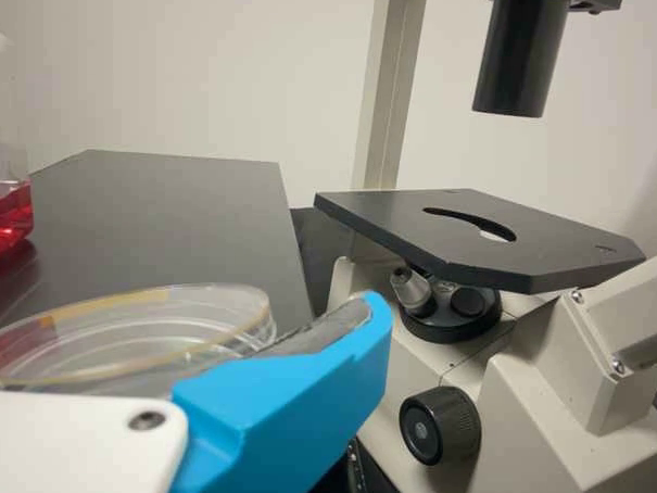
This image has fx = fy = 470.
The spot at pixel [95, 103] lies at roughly 99.7 cm from the camera.
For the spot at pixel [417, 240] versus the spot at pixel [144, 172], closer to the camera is the spot at pixel [417, 240].
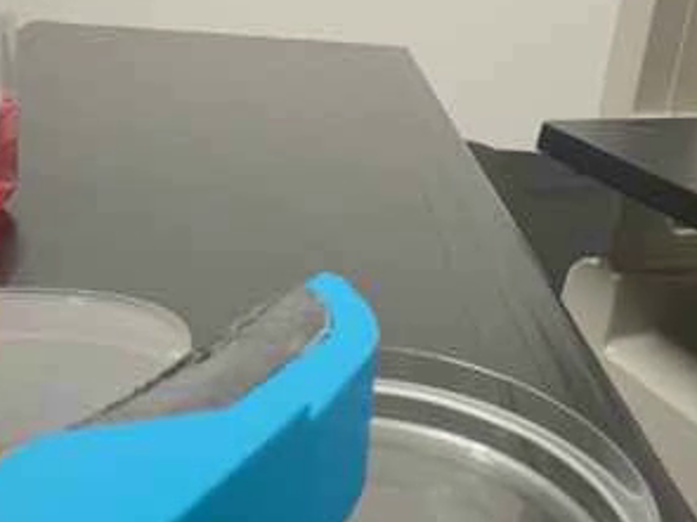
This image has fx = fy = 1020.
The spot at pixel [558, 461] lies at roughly 20.6 cm from the camera.
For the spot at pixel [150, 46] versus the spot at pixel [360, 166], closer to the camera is the spot at pixel [360, 166].
